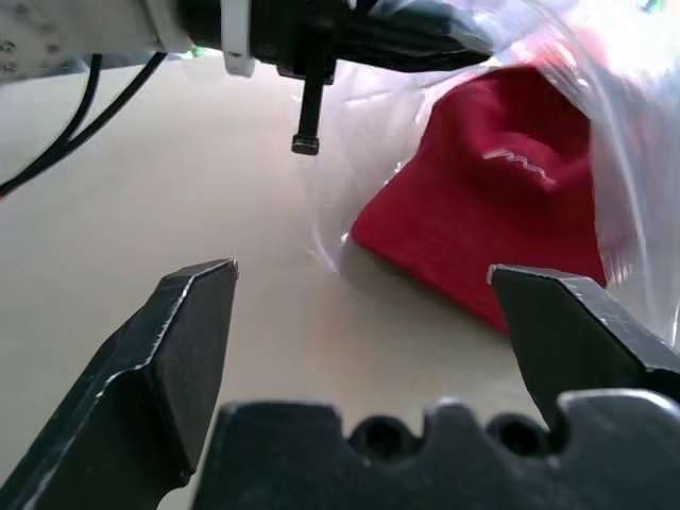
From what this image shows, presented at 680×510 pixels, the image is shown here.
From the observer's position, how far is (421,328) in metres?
0.217

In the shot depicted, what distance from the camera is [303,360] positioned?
0.662ft

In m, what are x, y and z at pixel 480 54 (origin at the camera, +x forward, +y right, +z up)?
(0.196, 0.069, 0.095)

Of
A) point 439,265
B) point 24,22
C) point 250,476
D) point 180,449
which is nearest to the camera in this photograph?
point 250,476

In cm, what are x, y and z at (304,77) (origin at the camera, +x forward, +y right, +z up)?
(19.5, -1.4, 8.3)

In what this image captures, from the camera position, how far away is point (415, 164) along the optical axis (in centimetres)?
25.1

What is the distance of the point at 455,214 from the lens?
0.763 ft

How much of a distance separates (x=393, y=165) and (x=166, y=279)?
0.829 feet

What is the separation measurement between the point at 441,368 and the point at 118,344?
0.167 metres

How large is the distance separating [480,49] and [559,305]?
0.527 ft

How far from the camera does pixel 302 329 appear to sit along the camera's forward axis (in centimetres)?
21.4

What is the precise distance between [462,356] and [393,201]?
96 millimetres

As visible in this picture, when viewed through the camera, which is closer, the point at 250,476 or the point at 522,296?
the point at 250,476

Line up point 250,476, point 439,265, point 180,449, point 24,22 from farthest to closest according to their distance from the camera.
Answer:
point 439,265 → point 24,22 → point 180,449 → point 250,476

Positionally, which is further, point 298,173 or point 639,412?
point 298,173

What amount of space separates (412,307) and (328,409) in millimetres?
179

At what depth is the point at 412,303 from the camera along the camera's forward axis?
0.752ft

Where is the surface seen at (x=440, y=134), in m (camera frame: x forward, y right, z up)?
(0.240, 0.061, 0.069)

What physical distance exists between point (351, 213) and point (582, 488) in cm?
24.3

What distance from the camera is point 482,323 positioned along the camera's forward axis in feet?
0.717

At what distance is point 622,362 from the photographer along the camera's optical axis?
0.061 meters

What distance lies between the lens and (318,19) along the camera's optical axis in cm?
17.1

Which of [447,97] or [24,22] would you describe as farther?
[447,97]
